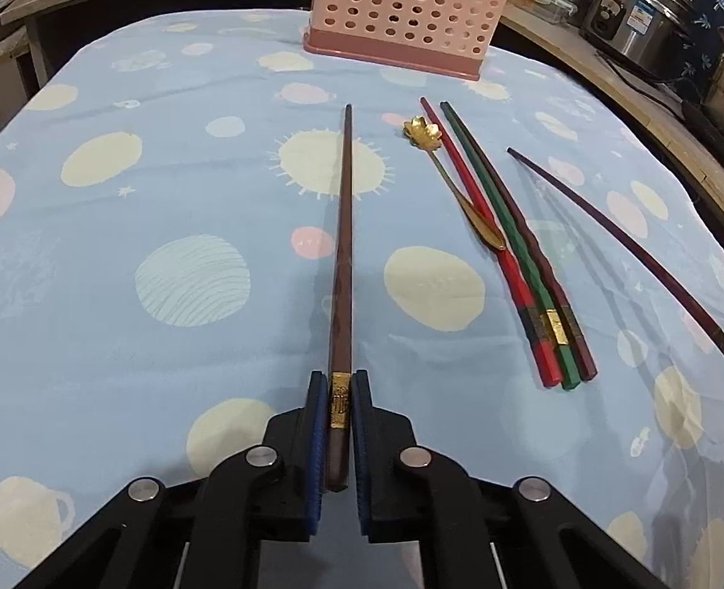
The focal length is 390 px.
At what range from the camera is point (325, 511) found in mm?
109

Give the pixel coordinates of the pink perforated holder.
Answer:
(404, 9)

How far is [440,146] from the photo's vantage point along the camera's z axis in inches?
9.45

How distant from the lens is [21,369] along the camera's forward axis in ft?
0.343

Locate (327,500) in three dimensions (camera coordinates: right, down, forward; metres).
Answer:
(-0.010, 0.066, 0.111)

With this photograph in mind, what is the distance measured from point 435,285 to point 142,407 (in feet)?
0.424

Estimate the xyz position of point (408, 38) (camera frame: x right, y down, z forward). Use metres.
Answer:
(0.047, -0.238, 0.304)

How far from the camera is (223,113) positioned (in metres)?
0.218

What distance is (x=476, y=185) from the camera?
22.1cm

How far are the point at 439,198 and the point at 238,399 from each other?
0.149 metres

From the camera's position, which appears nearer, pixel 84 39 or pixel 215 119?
pixel 215 119

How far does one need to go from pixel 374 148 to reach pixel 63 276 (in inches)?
7.24

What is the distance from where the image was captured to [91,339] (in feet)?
0.396

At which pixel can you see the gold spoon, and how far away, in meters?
(454, 185), 0.219 meters

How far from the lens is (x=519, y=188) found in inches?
9.24

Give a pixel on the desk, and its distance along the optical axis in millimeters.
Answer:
(100, 225), 150 millimeters

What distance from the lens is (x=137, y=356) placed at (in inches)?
4.84

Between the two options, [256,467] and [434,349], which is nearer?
[256,467]

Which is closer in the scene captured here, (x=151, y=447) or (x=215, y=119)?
(x=151, y=447)

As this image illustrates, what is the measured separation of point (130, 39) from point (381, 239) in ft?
1.185

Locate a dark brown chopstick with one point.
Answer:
(535, 244)
